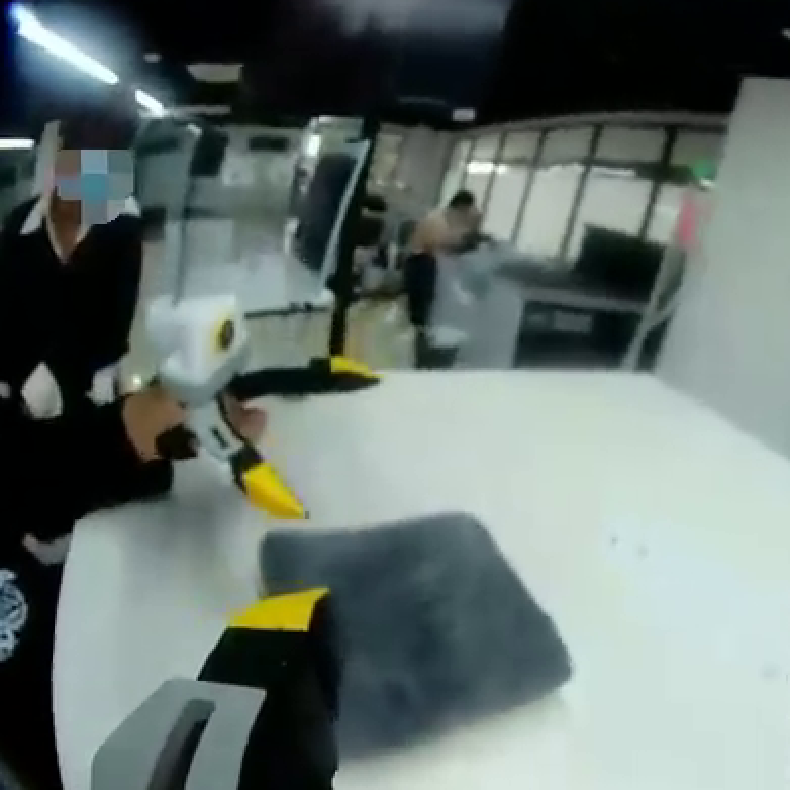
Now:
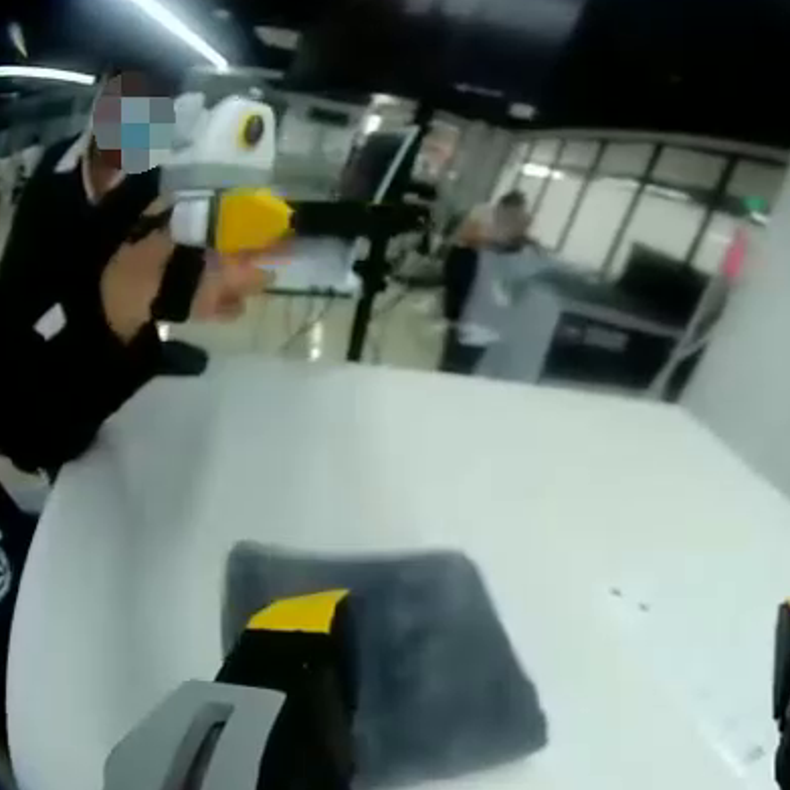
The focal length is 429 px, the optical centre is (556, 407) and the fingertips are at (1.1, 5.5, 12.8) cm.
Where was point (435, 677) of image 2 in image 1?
[463, 621]
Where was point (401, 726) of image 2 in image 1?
[438, 668]
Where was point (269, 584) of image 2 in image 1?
[300, 561]
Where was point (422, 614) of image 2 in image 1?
[443, 567]
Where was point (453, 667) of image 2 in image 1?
[478, 612]
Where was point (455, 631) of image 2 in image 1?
[474, 579]
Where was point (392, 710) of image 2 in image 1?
[426, 657]
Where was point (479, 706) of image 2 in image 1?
[506, 645]
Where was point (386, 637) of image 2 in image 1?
[412, 591]
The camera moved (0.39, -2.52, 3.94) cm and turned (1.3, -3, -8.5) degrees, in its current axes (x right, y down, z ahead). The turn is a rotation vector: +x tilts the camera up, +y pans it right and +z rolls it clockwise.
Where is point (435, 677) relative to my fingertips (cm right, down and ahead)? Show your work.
Match in image 1: (463, 621)
Lens distortion: too large to triangulate
Depth ≈ 20.9 cm
Right of the camera ≈ -7.2 cm
Down from the camera ≈ 15.9 cm
From the fingertips = (right, down, depth) - fingertips = (-7.2, 15.9, 20.9) - (1.1, 5.5, 12.8) = (-8.3, 10.4, 8.1) cm
Would closing now pinch that exact spot? no
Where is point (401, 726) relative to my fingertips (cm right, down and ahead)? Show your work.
Match in image 1: (438, 668)
Lens distortion: too large to triangulate
Depth ≈ 17.6 cm
Right of the camera ≈ -8.6 cm
Down from the camera ≈ 17.6 cm
From the fingertips = (right, down, depth) - fingertips = (-8.6, 17.6, 17.6) - (1.1, 5.5, 12.8) = (-9.7, 12.1, 4.8) cm
Would closing now pinch that exact spot? no
